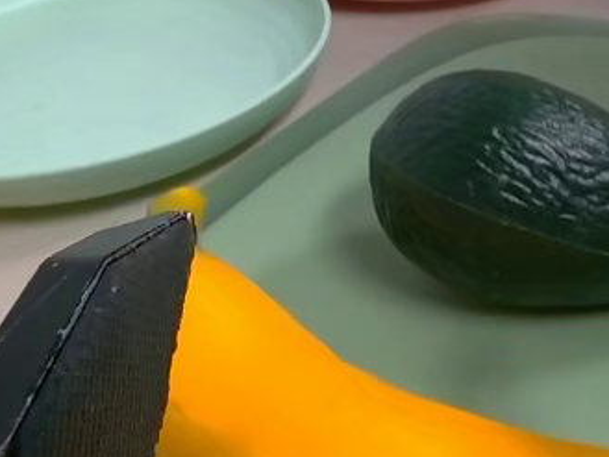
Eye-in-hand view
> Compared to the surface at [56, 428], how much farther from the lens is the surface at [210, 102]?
0.220 meters
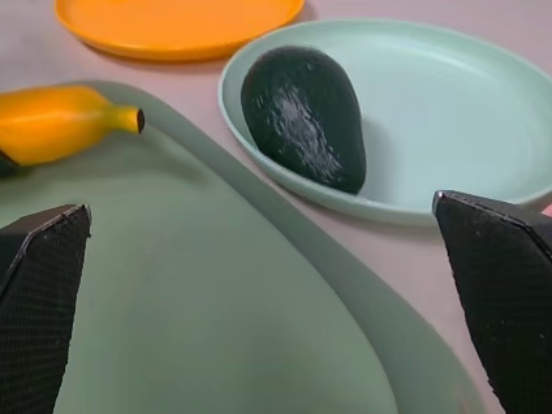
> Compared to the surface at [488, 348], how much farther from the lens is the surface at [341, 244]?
0.145 meters
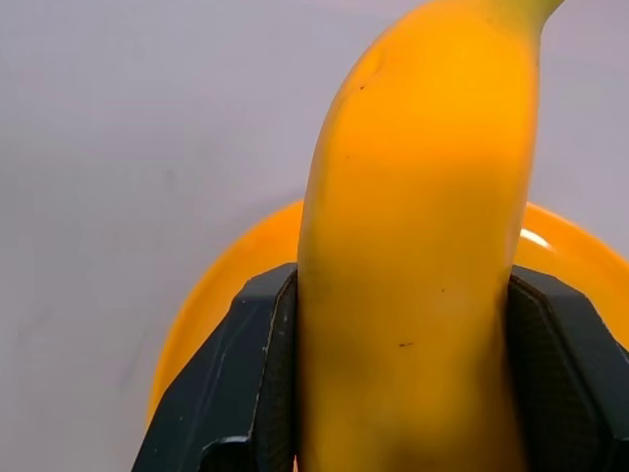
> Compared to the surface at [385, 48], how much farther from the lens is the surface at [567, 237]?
0.135 meters
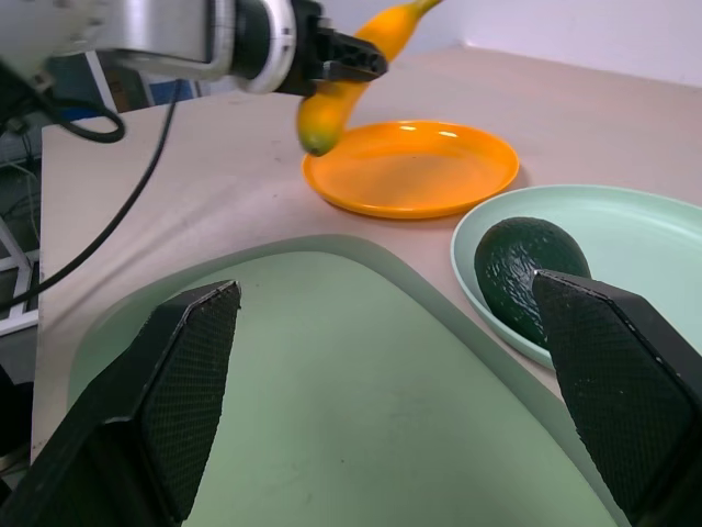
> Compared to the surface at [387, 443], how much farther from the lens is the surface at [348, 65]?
0.070 meters
